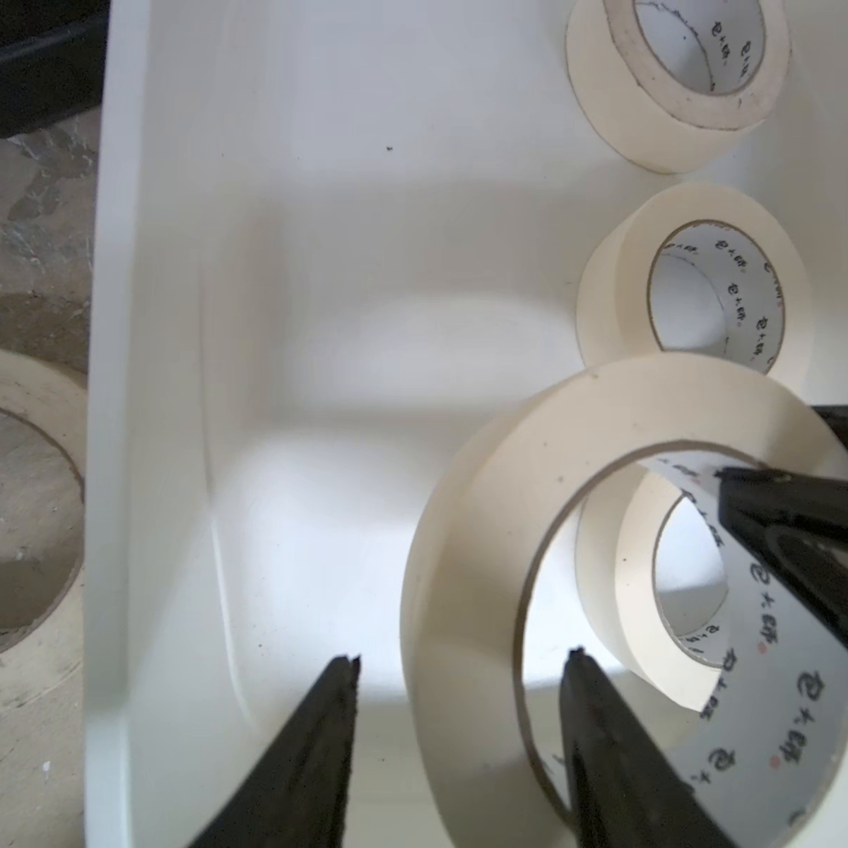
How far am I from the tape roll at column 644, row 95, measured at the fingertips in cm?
About 25.2 cm straight-line.

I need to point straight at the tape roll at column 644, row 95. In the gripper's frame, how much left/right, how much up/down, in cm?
The gripper should go 8.6 cm right and 11.4 cm up.

